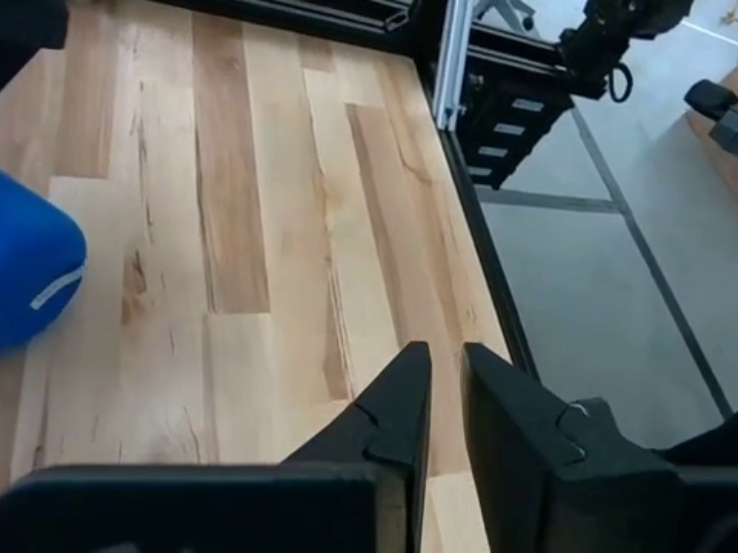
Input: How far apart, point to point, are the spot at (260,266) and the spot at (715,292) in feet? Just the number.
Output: 7.9
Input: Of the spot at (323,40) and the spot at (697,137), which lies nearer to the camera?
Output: spot at (323,40)
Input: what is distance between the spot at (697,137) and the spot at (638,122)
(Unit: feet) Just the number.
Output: 1.7
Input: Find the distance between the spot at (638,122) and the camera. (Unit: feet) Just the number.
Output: 8.9
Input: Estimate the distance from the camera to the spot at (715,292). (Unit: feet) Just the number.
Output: 6.9
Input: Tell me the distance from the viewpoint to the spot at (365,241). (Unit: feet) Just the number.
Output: 1.4
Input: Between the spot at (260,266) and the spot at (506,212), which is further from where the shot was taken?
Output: spot at (506,212)
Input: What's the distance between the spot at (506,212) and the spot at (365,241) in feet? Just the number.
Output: 5.2
